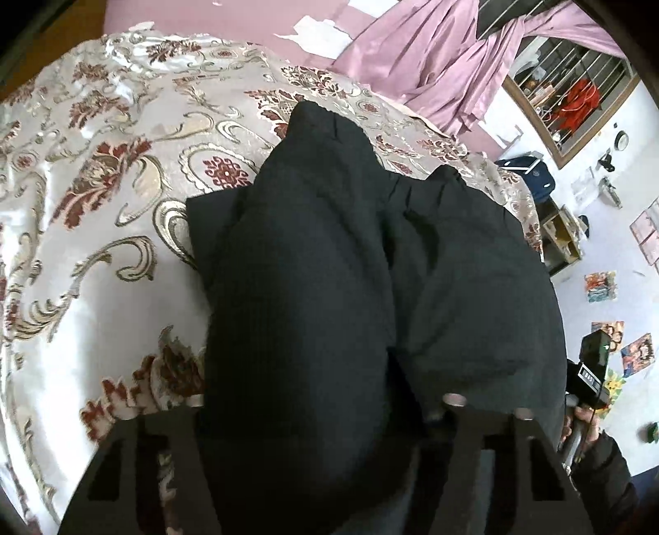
Verify: the spot at <190, 156> has smaller depth from the camera than the spot at <112, 300>. (Y/N)
N
Judging from the image, how far is the spot at <174, 375> from the spot at <240, 205>, in cm?
The spot at <174, 375> and the spot at <240, 205> sit about 9.8 centimeters from each other.
How far off is the spot at <298, 78> from whoever took this picture, in cm?
The spot at <298, 78> is at a depth of 49.3 centimeters.
